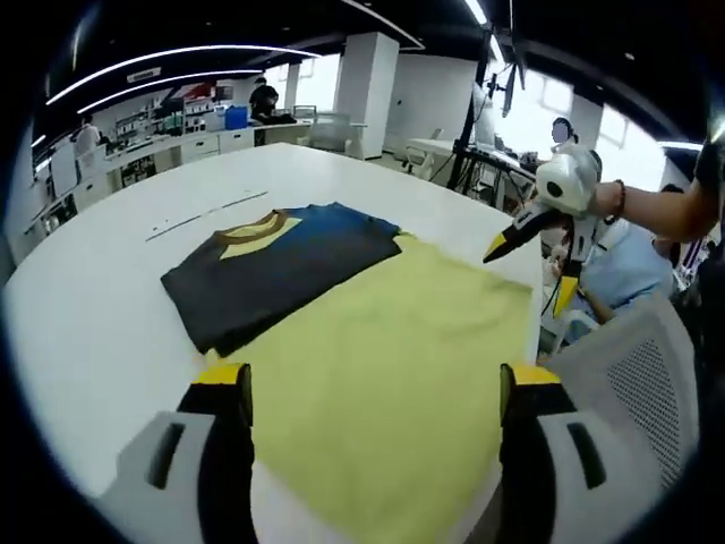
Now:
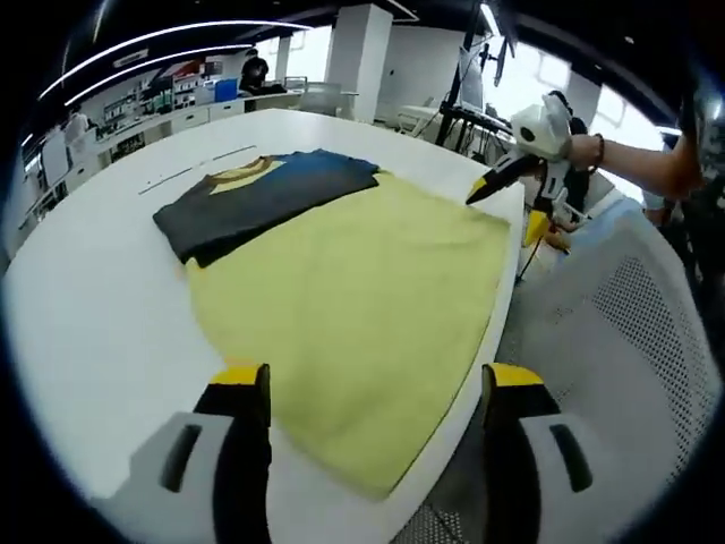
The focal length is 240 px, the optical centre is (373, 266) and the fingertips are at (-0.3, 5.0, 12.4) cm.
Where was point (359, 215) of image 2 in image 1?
[384, 296]
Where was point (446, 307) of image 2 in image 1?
[473, 401]
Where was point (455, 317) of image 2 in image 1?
[481, 410]
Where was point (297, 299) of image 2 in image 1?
[328, 404]
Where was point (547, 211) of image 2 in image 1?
[577, 275]
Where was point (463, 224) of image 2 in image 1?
[486, 297]
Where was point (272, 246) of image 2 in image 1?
[295, 338]
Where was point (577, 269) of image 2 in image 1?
[600, 350]
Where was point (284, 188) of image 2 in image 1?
[302, 257]
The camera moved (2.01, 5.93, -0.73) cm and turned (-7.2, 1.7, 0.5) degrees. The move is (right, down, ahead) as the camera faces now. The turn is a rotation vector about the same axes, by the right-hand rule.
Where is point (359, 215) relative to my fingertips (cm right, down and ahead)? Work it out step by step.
Same point in image 1: (384, 296)
Lens distortion: small
With the camera's turn undone = (384, 296) rotated by (7.2, -1.7, -0.5) degrees = (377, 266)
Shift in y = 266 - 215 = 51 px
Pixels from centre = 266 - 266 = 0 px
Depth = (focal length * move down - pixels from centre * move ahead) / shift = (240 * 5.93 - 0 * (-0.73)) / 51 = (1423.2 - 0) / 51 = 1423.2 / 51 = 27.9 cm
Right of the camera = (x - centre x) * depth / focal length = (359 - 373) * 27.9 / 240 = -1.6 cm
Down from the camera = (y - centre y) * depth / focal length = (215 - 266) * 27.9 / 240 = -5.9 cm
From the fingertips = (right, down, depth) - fingertips = (-1.6, -5.9, 27.9) - (-0.3, 5.0, 12.4) = (-1.3, -10.9, 15.5) cm
Would the fingertips close on that exact spot? no
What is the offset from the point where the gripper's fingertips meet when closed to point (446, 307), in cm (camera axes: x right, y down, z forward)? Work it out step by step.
Same point in image 1: (473, 401)
Lens distortion: too large to triangulate
Depth by eye: about 19.9 cm
Right of the camera: about 6.3 cm
Down from the camera: about 3.5 cm
From the fingertips = (right, down, depth) - fingertips = (6.3, 3.5, 19.9) - (-0.3, 5.0, 12.4) = (6.6, -1.5, 7.5) cm
Would the fingertips close on that exact spot? no
